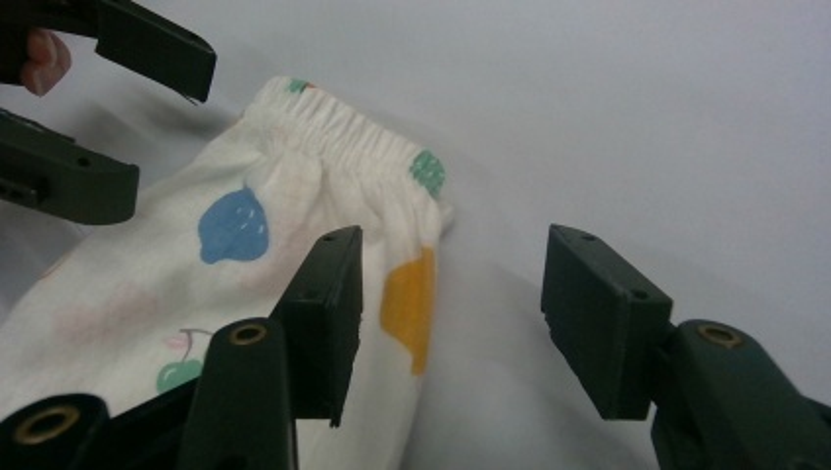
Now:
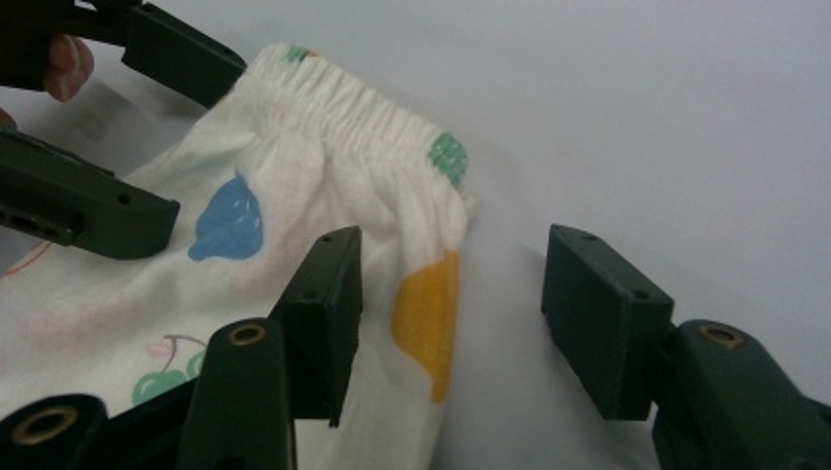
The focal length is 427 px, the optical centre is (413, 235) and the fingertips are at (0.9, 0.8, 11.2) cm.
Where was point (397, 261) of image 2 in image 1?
[383, 259]
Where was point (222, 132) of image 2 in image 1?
[232, 150]
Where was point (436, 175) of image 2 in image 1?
[416, 186]
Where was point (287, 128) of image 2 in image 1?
[289, 148]
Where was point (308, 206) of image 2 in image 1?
[308, 213]
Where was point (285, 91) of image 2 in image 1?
[288, 117]
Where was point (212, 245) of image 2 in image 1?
[223, 249]
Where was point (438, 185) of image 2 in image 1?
[417, 194]
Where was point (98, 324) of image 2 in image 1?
[122, 319]
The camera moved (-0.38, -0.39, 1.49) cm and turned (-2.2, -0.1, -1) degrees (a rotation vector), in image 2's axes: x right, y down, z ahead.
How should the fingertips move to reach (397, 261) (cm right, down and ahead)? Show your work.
In image 1: (383, 259)
Lens distortion: small
Without the rotation = (383, 259) rotated by (2.2, 0.1, 1) degrees = (384, 242)
Disparity in y = 242 − 261 = -19 px
Pixels from centre = 242 − 235 = 7 px
Depth = (focal length × move down − pixels from centre × move ahead) / disparity = (427 × (-0.39) − 7 × 1.49) / (-19) = (-166.53 − 10.43) / (-19) = -176.96 / (-19) = 9.3 cm
Right of the camera = (x − centre x) × depth / focal length = (397 − 413) × 9.3 / 427 = -0.3 cm
Down from the camera = (y − centre y) × depth / focal length = (261 − 235) × 9.3 / 427 = 0.6 cm
Offset = (right, down, depth) − fingertips = (-0.3, 0.6, 9.3) − (0.9, 0.8, 11.2) = (-1.2, -0.2, -1.9) cm
If I closed now, would that point be between the fingertips? yes
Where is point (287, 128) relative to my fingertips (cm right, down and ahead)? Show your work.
In image 1: (289, 148)
Lens distortion: small
Without the rotation = (289, 148) rotated by (2.2, 0.1, 1) degrees = (290, 129)
Disparity in x = 290 − 287 = 3 px, too small to triangulate
Depth ≈ 11.8 cm
Right of the camera = (x − centre x) × depth / focal length = (287 − 413) × 11.8 / 427 = -3.5 cm
Down from the camera = (y − centre y) × depth / focal length = (128 − 235) × 11.8 / 427 = -3.0 cm
Offset = (right, down, depth) − fingertips = (-3.5, -3.0, 11.8) − (0.9, 0.8, 11.2) = (-4.4, -3.8, 0.6) cm
If I closed now, would that point be between the fingertips? no
